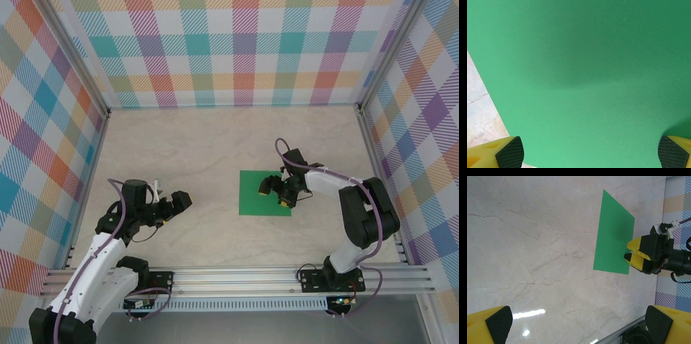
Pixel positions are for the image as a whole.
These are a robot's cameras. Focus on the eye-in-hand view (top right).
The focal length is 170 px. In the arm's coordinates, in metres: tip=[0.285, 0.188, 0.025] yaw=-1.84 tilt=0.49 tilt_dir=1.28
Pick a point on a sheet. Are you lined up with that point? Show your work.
Sheet: at (595, 60)
Where the gripper would land: (604, 125)
Error right in the image ≈ -0.005 m
Error up in the image ≈ 0.041 m
Image right, in the arm's axes = (cos(yaw), sin(yaw)) = (cos(-1.84), sin(-1.84)) = (-0.266, -0.964)
Image up, in the arm's axes = (-sin(yaw), cos(yaw)) = (0.964, -0.266)
Move = error right * image right + error up * image up = -0.005 * (-0.266, -0.964) + 0.041 * (0.964, -0.266) = (0.041, -0.006) m
New position = tip + move = (0.285, 0.188) + (0.041, -0.006) = (0.326, 0.182) m
Distance to move = sqrt(0.041^2 + (-0.006)^2) = 0.041 m
Lined up (within 0.02 m)? 0.041 >= 0.02, so no
